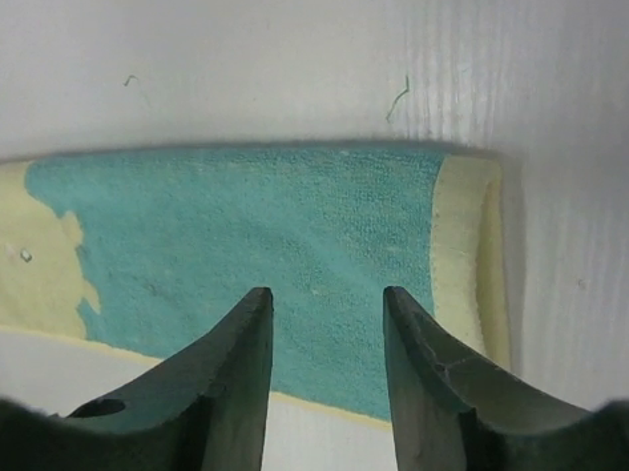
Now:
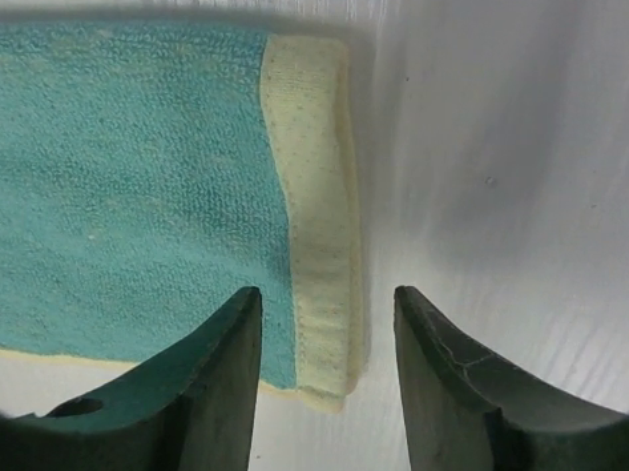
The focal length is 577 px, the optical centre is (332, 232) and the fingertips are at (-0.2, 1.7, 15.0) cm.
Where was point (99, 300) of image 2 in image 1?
[311, 345]
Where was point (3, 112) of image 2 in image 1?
[273, 201]
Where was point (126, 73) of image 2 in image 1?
[352, 177]
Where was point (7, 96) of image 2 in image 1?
[278, 190]
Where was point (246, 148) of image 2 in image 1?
[415, 235]
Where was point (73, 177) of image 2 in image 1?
[307, 249]
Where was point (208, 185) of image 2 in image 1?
[391, 261]
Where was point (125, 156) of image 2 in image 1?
[339, 237]
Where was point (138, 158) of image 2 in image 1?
[347, 239]
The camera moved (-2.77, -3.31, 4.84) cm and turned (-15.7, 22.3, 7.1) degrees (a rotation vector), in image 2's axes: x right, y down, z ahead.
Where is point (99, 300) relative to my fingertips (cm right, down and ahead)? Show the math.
Same point in image 1: (311, 345)
Lens distortion: small
Without the rotation = (311, 345) rotated by (15.7, -22.3, -7.1) degrees = (78, 203)
Parallax in y = 203 − 300 = -97 px
Pixels from centre = 203 − 232 = -29 px
Depth = (focal length × move down − pixels from centre × move ahead) / parallax = (577 × (-3.31) − (-29) × 4.84) / (-97) = (-1909.87 − (-140.36)) / (-97) = -1769.51 / (-97) = 18.2 cm
Right of the camera = (x − centre x) × depth / focal length = (99 − 332) × 18.2 / 577 = -7.3 cm
Down from the camera = (y − centre y) × depth / focal length = (300 − 232) × 18.2 / 577 = 2.1 cm
Offset = (right, down, depth) − fingertips = (-7.3, 2.1, 18.2) − (-0.2, 1.7, 15.0) = (-7.1, 0.4, 3.2) cm
Would the fingertips close on that exact spot? no
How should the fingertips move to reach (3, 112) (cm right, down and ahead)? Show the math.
Same point in image 1: (273, 201)
Lens distortion: small
Without the rotation = (273, 201) rotated by (15.7, -22.3, -7.1) degrees = (-4, 44)
Parallax in y = 44 − 112 = -68 px
Pixels from centre = 44 − 232 = -188 px
Depth = (focal length × move down − pixels from centre × move ahead) / parallax = (577 × (-3.31) − (-188) × 4.84) / (-68) = (-1909.87 − (-909.92)) / (-68) = -999.95 / (-68) = 14.7 cm
Right of the camera = (x − centre x) × depth / focal length = (3 − 332) × 14.7 / 577 = -8.4 cm
Down from the camera = (y − centre y) × depth / focal length = (112 − 232) × 14.7 / 577 = -3.1 cm
Offset = (right, down, depth) − fingertips = (-8.4, -3.1, 14.7) − (-0.2, 1.7, 15.0) = (-8.2, -4.8, -0.3) cm
Would the fingertips close on that exact spot? no
